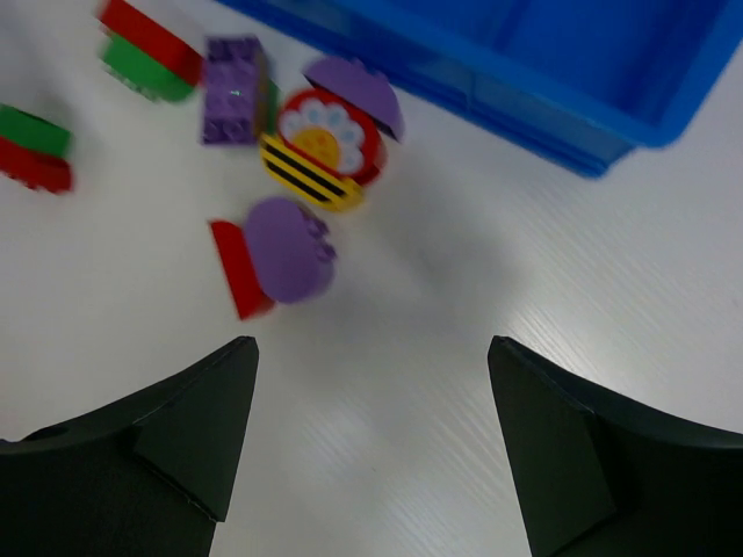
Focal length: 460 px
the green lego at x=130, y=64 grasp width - 0.8 inches
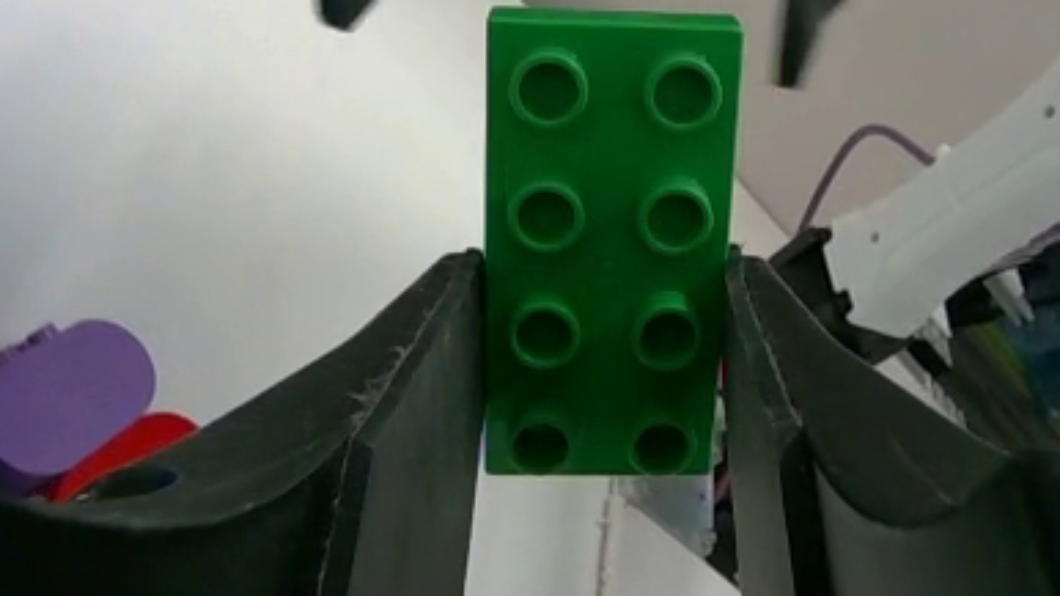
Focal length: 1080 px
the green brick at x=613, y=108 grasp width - 1.2 inches
